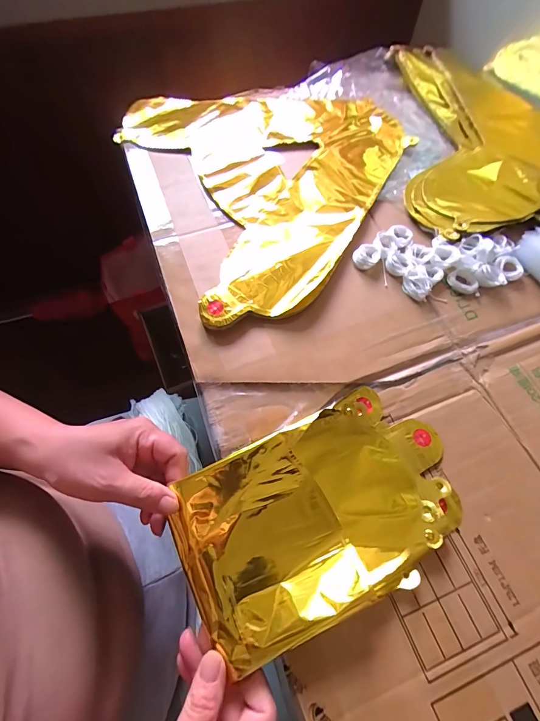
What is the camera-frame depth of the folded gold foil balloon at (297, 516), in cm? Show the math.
Edge pixels: (189, 587), (442, 456)
Physical size across the view ≈ 22.1 cm
Size in pixels = √((442 − 189)² + (587 − 456)²) = 285 px
Focal length ≈ 350 px
Depth = focal length × physical size / size in pixels = 350 × 22.1 / 285 = 27.1 cm
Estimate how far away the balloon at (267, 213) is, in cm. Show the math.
Edge pixels: (113, 140), (418, 140)
Physical size across the view ≈ 38.5 cm
Size in pixels = 418 − 113 = 305 px
Depth = focal length × physical size / size in pixels = 350 × 38.5 / 305 = 44.2 cm
